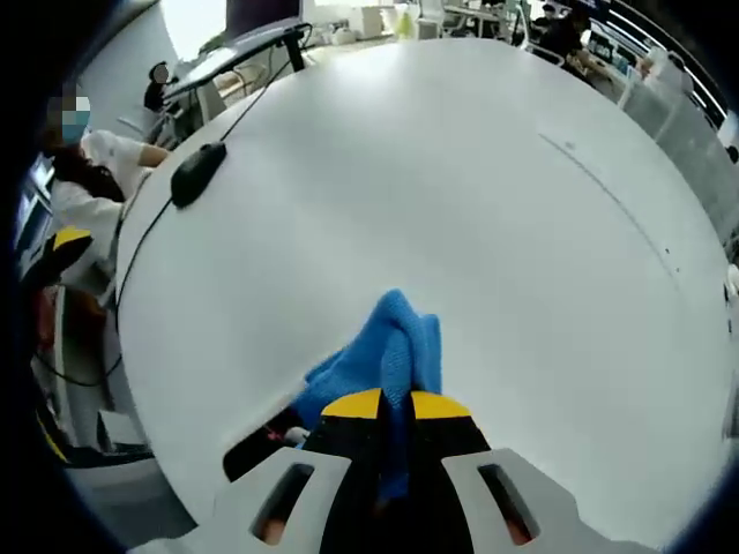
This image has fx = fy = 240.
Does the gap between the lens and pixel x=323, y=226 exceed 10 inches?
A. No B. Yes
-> A.
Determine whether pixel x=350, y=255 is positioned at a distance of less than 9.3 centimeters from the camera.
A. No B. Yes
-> A.
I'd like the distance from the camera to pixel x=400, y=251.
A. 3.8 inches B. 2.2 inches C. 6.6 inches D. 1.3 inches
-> C.
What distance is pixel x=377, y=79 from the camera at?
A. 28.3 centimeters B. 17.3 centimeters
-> A.
